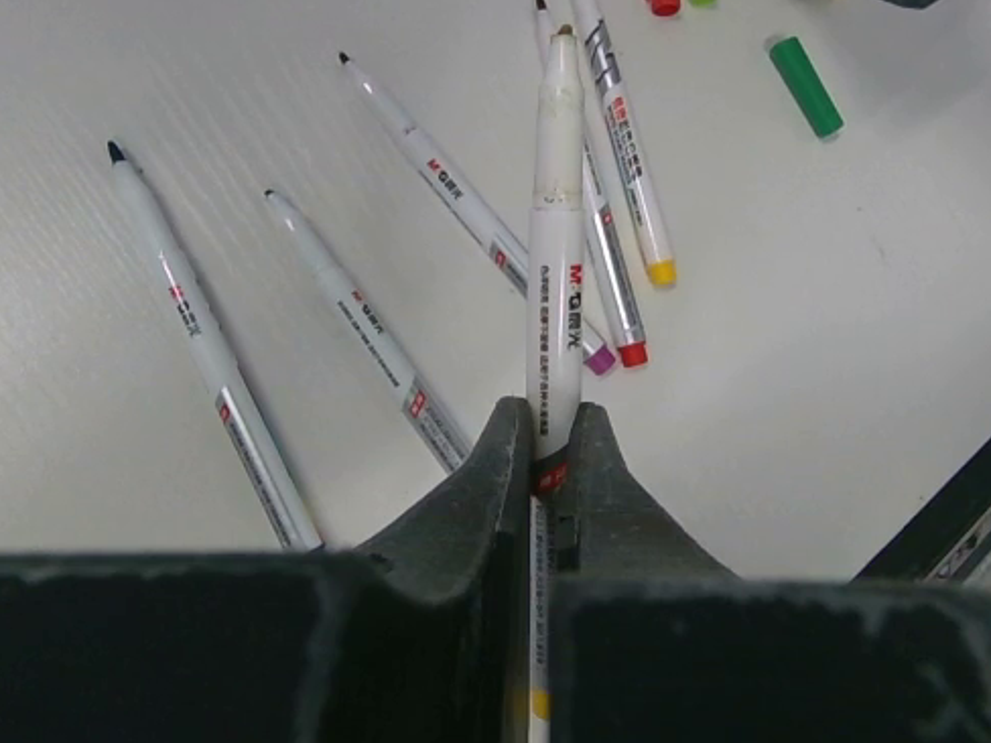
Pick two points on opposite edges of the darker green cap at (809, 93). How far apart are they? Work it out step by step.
Physical span ≈ 4.4 cm
Edges: (778, 37), (832, 135)
Span in the image = √((832 - 778)² + (135 - 37)²) = 112 px
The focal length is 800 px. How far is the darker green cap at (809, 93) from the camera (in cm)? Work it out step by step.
Distance = focal length · physical span / span in the image = 800 · 4.4 / 112 = 31.4 cm
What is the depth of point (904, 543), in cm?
32.0
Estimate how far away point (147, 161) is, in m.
0.226
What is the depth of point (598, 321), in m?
0.275
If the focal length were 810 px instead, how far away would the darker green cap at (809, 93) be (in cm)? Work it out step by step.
Distance = focal length · physical span / span in the image = 810 · 4.4 / 112 = 31.8 cm
